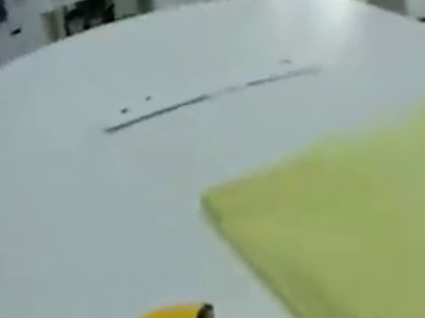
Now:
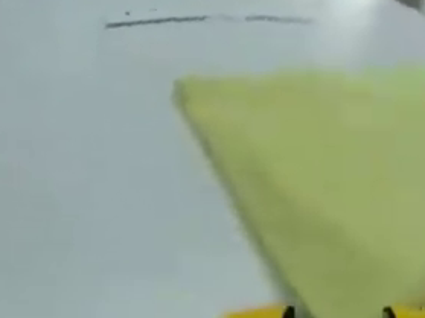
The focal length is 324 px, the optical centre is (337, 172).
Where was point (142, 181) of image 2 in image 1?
out of view
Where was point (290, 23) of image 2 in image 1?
[292, 79]
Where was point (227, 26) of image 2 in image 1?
[231, 101]
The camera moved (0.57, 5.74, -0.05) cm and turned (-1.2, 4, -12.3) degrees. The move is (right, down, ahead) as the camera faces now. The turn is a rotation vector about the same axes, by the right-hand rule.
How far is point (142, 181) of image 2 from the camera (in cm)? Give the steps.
In image 1: out of view, so can't triangulate
Estimated depth ≈ 15.2 cm
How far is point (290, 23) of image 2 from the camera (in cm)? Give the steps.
In image 1: (292, 79)
Lens distortion: too large to triangulate
Estimated depth ≈ 39.4 cm
